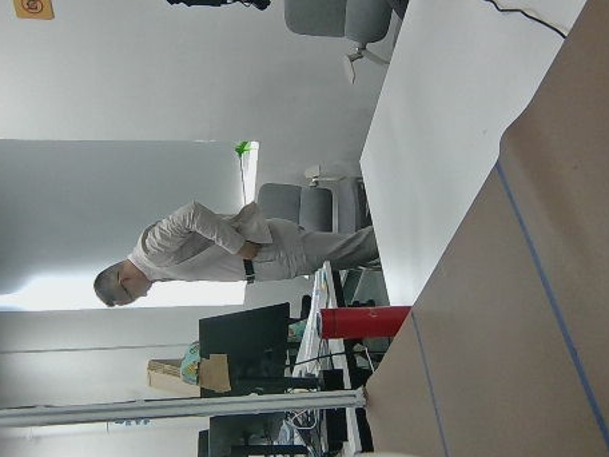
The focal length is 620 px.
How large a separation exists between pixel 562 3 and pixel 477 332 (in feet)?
1.50

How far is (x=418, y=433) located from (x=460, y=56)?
68.0cm

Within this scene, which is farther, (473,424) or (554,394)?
(473,424)

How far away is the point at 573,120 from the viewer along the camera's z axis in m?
0.62

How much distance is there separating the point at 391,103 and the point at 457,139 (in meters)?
0.40

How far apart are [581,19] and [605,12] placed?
0.04 metres

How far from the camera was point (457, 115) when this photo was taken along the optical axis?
1147 millimetres

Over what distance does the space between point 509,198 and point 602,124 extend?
0.628ft

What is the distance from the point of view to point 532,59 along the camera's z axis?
889 mm

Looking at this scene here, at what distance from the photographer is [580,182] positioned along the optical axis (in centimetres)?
61.8

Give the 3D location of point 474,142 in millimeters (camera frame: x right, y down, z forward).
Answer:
(300, -152, 1081)

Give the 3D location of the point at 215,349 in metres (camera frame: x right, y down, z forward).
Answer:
(-0.313, 0.425, 2.199)

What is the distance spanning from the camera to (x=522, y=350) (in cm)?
73.8

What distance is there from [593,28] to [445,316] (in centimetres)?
50.5

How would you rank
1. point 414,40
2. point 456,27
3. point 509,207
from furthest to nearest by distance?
point 414,40, point 456,27, point 509,207

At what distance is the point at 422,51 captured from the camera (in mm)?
1307

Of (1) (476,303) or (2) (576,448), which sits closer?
(2) (576,448)

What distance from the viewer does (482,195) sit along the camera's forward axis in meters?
0.83

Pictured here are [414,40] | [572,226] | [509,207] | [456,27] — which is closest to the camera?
[572,226]

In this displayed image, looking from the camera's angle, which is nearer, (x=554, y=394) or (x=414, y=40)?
(x=554, y=394)

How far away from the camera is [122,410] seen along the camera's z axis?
4.336 ft

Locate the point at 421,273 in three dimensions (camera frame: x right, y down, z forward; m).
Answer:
(0.252, 0.096, 1.337)

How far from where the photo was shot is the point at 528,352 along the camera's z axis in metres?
0.73
